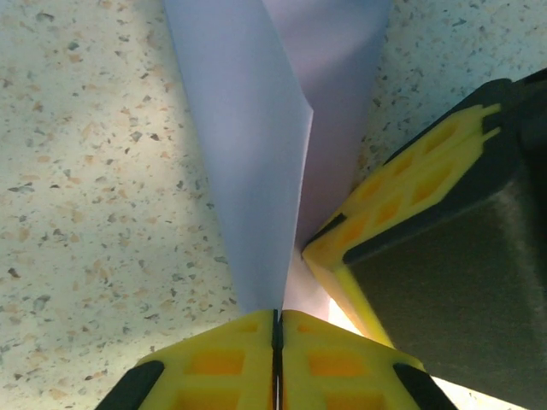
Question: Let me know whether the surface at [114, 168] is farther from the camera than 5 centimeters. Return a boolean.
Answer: true

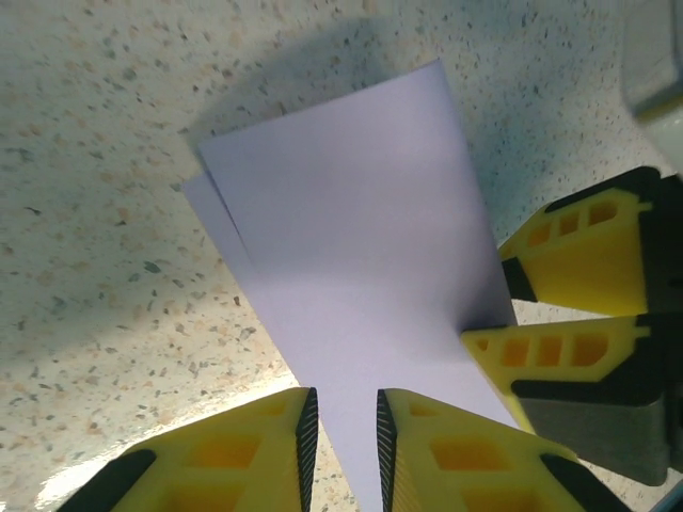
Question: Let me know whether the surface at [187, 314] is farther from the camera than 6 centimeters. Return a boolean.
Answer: true

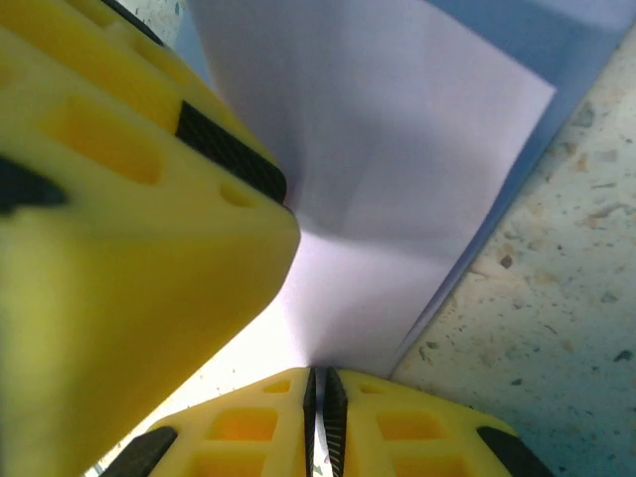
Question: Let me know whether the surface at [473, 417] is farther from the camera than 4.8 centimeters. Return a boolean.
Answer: true

